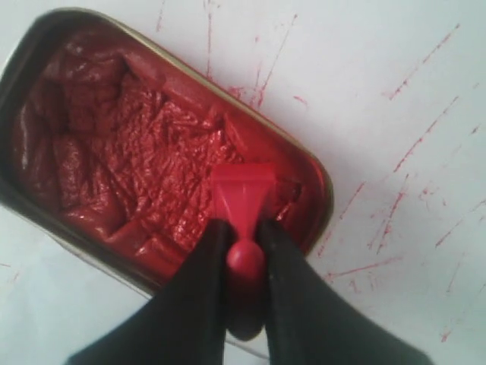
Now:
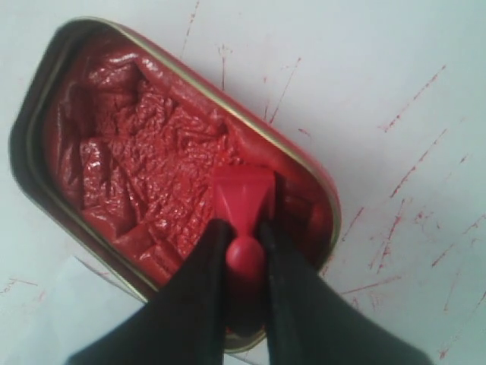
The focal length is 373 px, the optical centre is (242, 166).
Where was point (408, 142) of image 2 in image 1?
[415, 111]
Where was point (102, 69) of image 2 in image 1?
moved
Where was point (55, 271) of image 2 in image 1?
[29, 252]
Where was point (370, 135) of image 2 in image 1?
[373, 103]
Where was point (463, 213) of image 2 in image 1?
[472, 189]
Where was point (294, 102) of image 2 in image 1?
[289, 65]
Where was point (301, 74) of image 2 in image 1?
[298, 34]
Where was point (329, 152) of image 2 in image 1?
[328, 122]
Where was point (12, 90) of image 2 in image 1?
out of view
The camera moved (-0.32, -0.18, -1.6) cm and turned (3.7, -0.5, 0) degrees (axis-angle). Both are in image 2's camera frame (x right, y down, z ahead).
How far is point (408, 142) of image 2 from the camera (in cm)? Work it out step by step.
Match in image 1: (415, 111)
Lens distortion: small
Corrected for the turn = (415, 111) rotated by (-3.7, 0.5, 0) degrees = (418, 135)
Parallax in x = 418 - 408 = 10 px
Pixels from centre = 418 - 242 = 176 px
Depth = (focal length · move right - pixels from centre · move ahead) / parallax = (373 · (-0.32) - 176 · (-1.6)) / 10 = (-119.36 - (-281.6)) / 10 = 162.24 / 10 = 16.2 cm
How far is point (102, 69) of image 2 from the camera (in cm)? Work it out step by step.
Match in image 1: it moved, so can't triangulate
Depth by eye ≈ 15.1 cm
